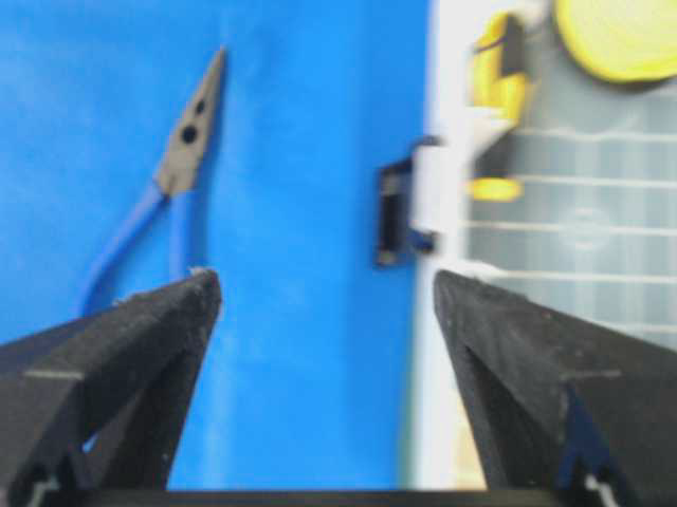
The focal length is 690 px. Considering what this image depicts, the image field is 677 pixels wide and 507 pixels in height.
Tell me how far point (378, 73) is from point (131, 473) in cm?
25.8

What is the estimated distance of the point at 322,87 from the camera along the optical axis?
333mm

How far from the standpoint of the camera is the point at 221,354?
0.321 metres

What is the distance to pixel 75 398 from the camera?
8.8cm

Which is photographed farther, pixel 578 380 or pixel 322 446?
pixel 322 446

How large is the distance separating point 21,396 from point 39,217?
26.7 cm

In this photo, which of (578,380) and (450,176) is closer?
(578,380)

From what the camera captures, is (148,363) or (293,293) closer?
(148,363)

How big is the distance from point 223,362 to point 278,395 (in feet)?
0.098

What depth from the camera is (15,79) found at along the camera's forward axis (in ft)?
1.087

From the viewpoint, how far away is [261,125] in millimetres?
332

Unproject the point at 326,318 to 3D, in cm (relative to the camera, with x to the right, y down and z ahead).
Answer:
(-0.4, 2.6, 32.2)

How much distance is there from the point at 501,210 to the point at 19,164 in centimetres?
23.3

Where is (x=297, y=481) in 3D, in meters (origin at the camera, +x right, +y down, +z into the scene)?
(-0.017, 0.100, 0.314)

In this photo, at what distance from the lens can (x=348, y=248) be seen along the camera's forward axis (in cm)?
32.7

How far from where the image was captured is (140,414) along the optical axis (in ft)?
0.409

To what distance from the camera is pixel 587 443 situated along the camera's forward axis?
0.082 meters

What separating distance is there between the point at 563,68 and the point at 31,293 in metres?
0.279

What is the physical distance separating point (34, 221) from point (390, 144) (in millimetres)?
174

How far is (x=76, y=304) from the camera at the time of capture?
32.1 centimetres

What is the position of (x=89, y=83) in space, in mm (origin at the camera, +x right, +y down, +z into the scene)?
(-118, -87, 332)
